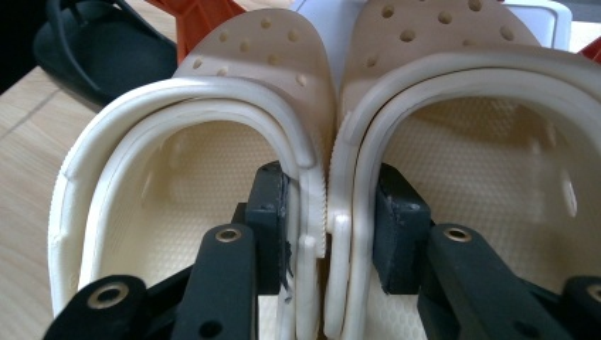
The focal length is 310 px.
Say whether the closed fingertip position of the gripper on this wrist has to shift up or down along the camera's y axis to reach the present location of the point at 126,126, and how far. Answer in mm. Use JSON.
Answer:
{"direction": "up", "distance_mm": 20}

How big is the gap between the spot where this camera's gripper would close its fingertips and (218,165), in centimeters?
7.0

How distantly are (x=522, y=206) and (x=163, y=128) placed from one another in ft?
0.428

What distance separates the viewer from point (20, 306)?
0.205 metres

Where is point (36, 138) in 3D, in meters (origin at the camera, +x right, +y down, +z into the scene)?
(-0.259, -0.031, 0.301)

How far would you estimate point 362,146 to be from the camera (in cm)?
8.2

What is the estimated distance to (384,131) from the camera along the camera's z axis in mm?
78

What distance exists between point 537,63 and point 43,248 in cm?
30.2

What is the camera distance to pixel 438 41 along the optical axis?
0.105 m

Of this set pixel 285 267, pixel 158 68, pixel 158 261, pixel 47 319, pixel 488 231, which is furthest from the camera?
pixel 158 68

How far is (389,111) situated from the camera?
0.251 ft

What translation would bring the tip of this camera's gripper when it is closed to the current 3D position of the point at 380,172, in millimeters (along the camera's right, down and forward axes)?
(15, -6, -20)

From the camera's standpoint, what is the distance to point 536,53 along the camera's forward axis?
0.069m

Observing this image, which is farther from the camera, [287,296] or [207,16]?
[207,16]

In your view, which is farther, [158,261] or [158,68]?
[158,68]

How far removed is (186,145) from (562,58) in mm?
151

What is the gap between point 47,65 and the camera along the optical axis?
0.327m

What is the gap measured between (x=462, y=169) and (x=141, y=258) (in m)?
0.144

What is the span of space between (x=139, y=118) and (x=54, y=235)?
46mm

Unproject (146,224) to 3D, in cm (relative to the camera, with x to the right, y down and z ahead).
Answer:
(-6.9, 2.5, 13.8)

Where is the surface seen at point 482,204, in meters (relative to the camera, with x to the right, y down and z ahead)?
(0.070, 0.013, 0.117)

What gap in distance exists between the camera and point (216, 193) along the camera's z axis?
0.476 ft

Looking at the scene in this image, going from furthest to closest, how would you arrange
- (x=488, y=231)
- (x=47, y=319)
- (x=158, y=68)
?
(x=158, y=68) > (x=47, y=319) > (x=488, y=231)

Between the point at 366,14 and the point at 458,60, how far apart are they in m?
0.083

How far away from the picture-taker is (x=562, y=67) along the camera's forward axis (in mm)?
69

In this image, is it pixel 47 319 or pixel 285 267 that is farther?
pixel 47 319

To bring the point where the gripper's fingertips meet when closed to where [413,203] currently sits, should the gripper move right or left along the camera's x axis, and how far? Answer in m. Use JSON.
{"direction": "right", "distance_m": 0.019}
